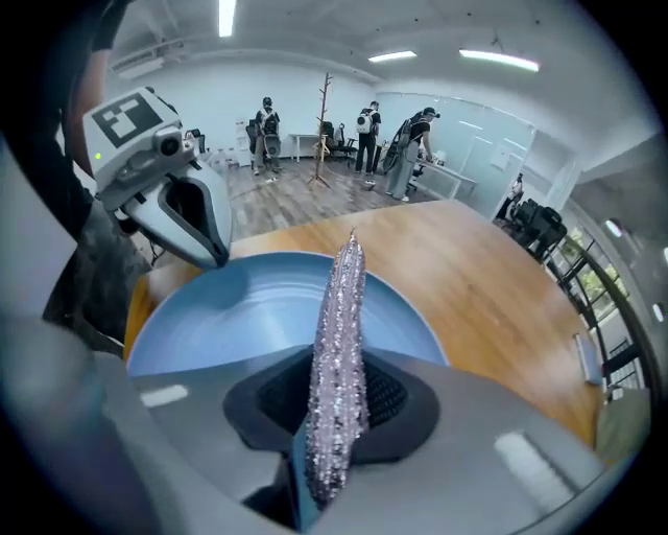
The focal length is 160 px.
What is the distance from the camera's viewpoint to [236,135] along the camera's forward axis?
2.71 m

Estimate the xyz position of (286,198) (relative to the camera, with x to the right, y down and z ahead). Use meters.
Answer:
(-0.688, -1.000, 2.093)

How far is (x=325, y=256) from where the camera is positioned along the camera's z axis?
0.16 metres

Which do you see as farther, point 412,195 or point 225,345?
point 412,195

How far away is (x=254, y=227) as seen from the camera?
5.016 feet

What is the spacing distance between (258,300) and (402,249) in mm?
224

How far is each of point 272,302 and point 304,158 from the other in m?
4.87

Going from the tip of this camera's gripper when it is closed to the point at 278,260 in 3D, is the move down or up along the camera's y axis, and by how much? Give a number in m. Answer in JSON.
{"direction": "up", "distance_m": 0.061}

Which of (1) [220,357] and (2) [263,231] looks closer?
(1) [220,357]

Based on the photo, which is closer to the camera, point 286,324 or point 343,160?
point 286,324

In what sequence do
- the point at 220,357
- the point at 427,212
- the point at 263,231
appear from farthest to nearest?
the point at 263,231, the point at 427,212, the point at 220,357

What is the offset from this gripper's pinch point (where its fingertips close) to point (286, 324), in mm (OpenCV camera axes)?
(-38, 0, 32)

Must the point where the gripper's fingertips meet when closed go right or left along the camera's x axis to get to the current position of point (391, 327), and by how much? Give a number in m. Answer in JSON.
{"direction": "right", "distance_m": 0.059}

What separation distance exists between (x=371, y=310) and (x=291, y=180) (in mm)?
3121

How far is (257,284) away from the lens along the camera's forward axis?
15.4cm

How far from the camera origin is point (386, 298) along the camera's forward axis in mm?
147

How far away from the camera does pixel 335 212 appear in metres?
1.94

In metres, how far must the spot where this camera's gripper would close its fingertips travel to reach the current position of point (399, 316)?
0.07

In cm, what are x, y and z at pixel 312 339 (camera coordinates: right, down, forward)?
(-2.0, 6.3, 13.2)

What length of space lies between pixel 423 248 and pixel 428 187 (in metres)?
3.90

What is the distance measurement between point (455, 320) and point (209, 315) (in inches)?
10.79

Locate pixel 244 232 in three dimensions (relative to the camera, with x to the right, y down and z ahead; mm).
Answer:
(-914, -361, 1458)

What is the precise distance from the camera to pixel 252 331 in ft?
0.42

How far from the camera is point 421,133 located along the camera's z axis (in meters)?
1.71

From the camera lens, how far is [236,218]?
5.283 feet

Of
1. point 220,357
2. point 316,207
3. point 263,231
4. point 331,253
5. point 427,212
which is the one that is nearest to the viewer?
point 220,357

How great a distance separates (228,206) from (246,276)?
0.07m
